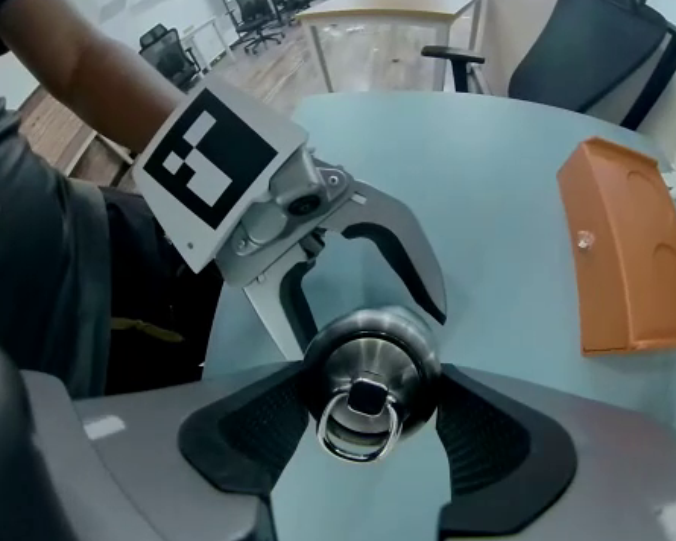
Prompt: depth from camera for the point at (x=260, y=332)
I need it in inches.
Response: 9.9

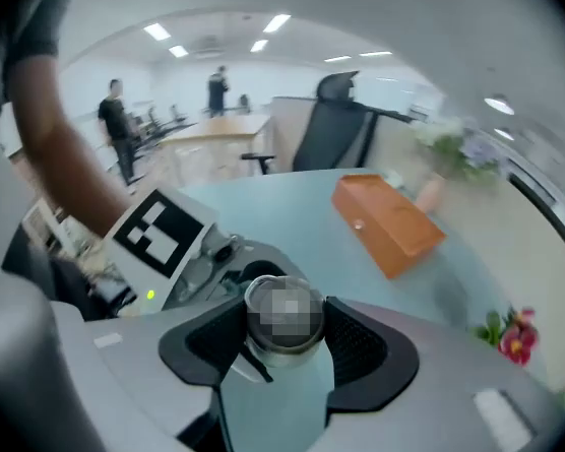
Prompt: depth from camera for the point at (x=311, y=247)
I need it in inches.
Response: 11.8

